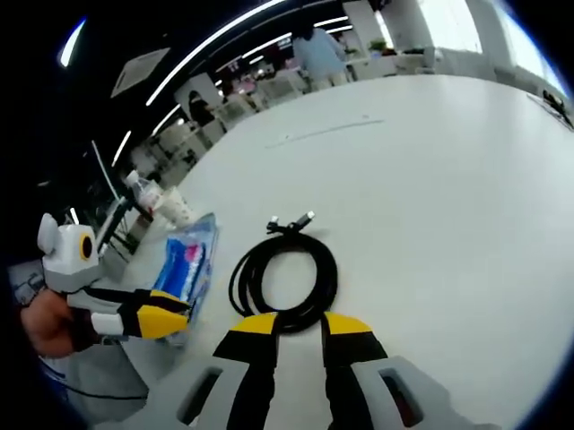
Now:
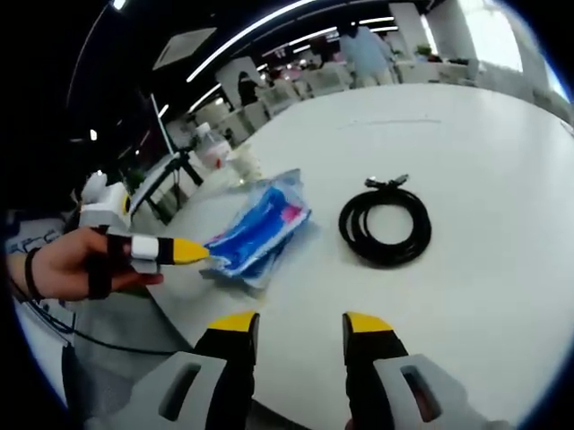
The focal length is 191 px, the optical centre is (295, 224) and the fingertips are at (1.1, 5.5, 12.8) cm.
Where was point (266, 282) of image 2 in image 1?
[186, 338]
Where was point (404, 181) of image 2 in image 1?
[307, 222]
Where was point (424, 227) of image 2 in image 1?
[329, 281]
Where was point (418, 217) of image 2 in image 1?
[321, 270]
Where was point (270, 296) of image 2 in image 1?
[192, 351]
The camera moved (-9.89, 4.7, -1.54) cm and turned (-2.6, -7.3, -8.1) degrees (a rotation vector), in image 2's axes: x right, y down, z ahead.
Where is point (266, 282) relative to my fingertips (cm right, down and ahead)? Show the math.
Match in image 1: (186, 338)
Lens distortion: too large to triangulate
Depth: about 21.7 cm
Right of the camera: about -3.4 cm
Down from the camera: about 7.0 cm
From the fingertips = (right, down, depth) - fingertips = (-3.4, 7.0, 21.7) - (1.1, 5.5, 12.8) = (-4.5, 1.5, 8.9) cm
Between the fingers? no
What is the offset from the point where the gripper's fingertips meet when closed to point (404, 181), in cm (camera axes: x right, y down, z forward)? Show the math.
Match in image 1: (307, 222)
Lens distortion: too large to triangulate
Depth: about 20.8 cm
Right of the camera: about 13.7 cm
Down from the camera: about -5.4 cm
From the fingertips = (right, down, depth) - fingertips = (13.7, -5.4, 20.8) - (1.1, 5.5, 12.8) = (12.6, -10.9, 8.0) cm
Between the fingers? no
